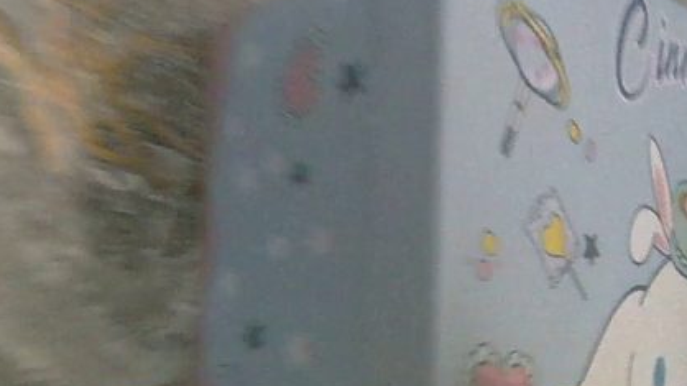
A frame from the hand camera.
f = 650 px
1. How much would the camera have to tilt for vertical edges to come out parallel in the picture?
Approx. 50 deg.
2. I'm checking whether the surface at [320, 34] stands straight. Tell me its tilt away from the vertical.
Approx. 2 deg.
